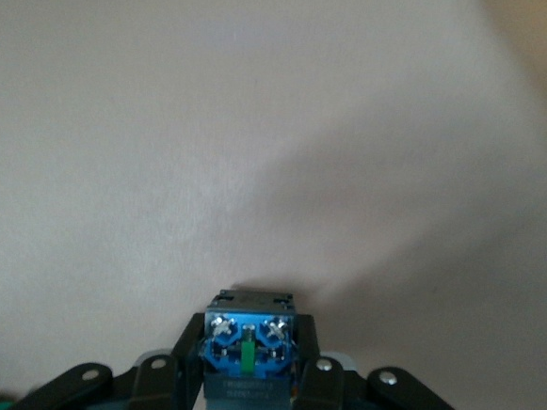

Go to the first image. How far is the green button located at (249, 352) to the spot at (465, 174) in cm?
~11.7 centimetres
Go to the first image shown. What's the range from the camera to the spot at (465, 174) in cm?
~15.7 centimetres
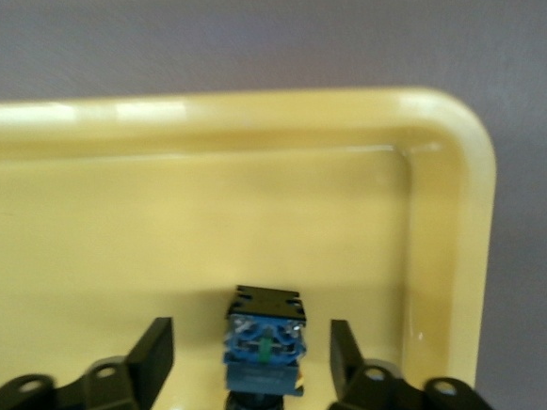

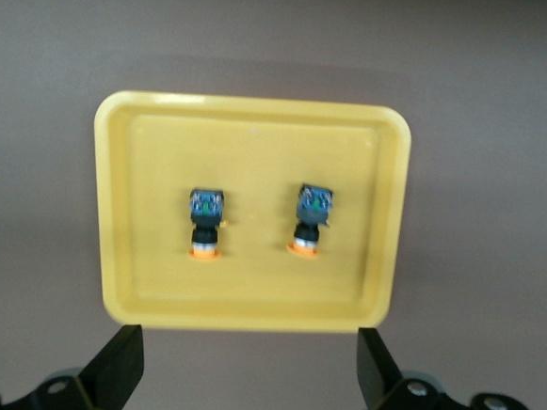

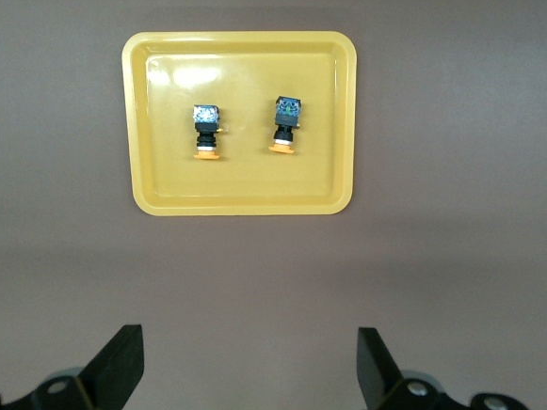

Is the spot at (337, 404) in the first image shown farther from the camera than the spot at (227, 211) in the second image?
no
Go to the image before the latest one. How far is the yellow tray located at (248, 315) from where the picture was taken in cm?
~43.9 centimetres
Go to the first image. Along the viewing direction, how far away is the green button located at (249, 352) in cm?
~13.6 centimetres
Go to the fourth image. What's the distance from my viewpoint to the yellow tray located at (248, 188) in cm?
~58.3 centimetres
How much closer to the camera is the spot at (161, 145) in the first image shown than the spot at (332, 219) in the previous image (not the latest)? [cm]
26.3 centimetres
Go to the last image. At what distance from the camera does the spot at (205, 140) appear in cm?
~53.9 centimetres
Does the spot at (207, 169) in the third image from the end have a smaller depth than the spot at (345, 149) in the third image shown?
yes
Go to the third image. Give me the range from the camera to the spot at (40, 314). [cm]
~44.7 centimetres
